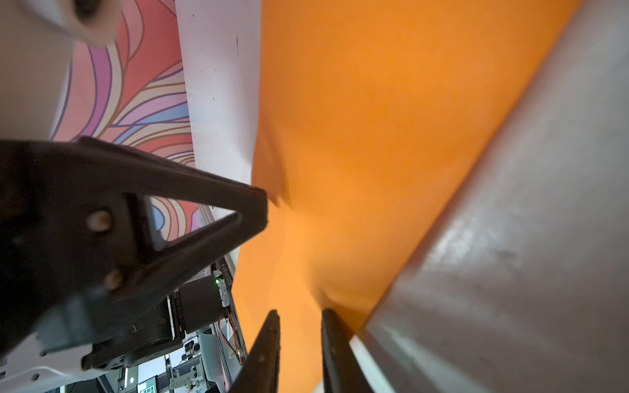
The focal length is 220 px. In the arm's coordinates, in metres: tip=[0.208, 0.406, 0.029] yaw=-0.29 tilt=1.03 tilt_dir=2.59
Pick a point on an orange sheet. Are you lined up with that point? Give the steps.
Orange sheet: at (394, 82)
Where the gripper would land if lowered vertically: (335, 306)
Error right in the image ≈ 0.029 m
Error up in the image ≈ 0.085 m
Image right, in the arm's axes = (cos(yaw), sin(yaw)) = (cos(-0.29), sin(-0.29)) = (0.958, -0.286)
Image up, in the arm's axes = (-sin(yaw), cos(yaw)) = (0.286, 0.958)
Move = error right * image right + error up * image up = 0.029 * (0.958, -0.286) + 0.085 * (0.286, 0.958) = (0.052, 0.073) m
Target = tip + move = (0.208, 0.406) + (0.052, 0.073) = (0.260, 0.479) m
Distance to move = sqrt(0.052^2 + 0.073^2) = 0.090 m
Lined up (within 0.02 m)? 0.090 >= 0.02, so no
